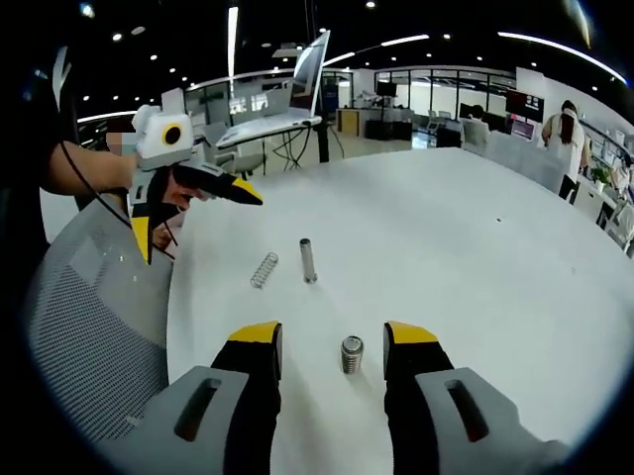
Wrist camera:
<question>What is the distance between pixel (453,108) and the sprung pin seen at (352,353), measured point to point? Use centimeters.</question>
<answer>~612 cm</answer>
<question>What is the distance between pixel (193,318) and pixel (234,83), measured point to point? Use centimeters.</question>
<answer>~594 cm</answer>
<question>What is the distance between pixel (230,84) and pixel (449,194), measured point to point? Use centimeters.</question>
<answer>~587 cm</answer>
<question>What is the distance between pixel (318,378) and pixel (213,143), measured point to point? Use centimeters.</question>
<answer>~231 cm</answer>
<question>Would you say the sprung pin seen at (352,353) lies more than 30 cm from where the camera is?</question>
<answer>Nope</answer>
<question>what is distance of pixel (213,143) to the camera
Use centimeters.</question>
<answer>Looks like 183 cm.</answer>
